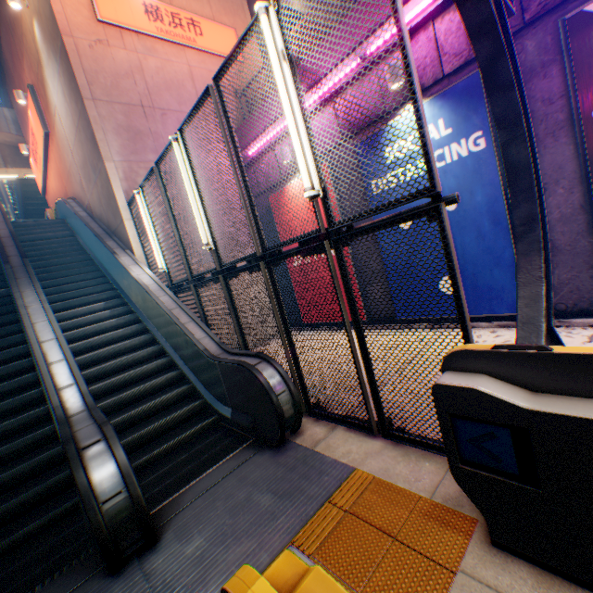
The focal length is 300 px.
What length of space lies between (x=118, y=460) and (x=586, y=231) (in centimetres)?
698

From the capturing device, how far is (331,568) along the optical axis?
2234mm

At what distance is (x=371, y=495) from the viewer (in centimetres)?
278

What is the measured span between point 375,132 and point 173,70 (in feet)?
21.8

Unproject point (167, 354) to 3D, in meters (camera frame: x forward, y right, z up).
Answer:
(6.24, -2.72, -1.22)

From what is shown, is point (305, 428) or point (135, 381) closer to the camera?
point (305, 428)

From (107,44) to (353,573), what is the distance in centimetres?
1154

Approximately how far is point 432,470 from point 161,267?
641 centimetres

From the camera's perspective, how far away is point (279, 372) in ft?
13.0

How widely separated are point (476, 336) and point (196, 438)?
5368 mm

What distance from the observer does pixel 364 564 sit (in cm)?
220

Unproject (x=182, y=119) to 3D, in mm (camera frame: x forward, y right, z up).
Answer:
(8883, -3400, 5288)

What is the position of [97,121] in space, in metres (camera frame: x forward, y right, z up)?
(7.41, -4.97, 4.37)

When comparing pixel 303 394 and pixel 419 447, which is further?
pixel 303 394

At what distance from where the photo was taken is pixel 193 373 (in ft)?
18.0

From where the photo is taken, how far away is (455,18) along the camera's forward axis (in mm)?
5094

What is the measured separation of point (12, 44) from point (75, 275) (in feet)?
37.2

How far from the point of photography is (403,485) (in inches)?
110

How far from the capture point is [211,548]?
2.69 metres

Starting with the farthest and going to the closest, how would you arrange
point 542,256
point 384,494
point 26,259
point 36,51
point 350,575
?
point 36,51
point 26,259
point 542,256
point 384,494
point 350,575

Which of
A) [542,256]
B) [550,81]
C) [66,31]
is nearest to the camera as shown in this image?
[542,256]

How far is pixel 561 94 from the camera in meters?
4.48
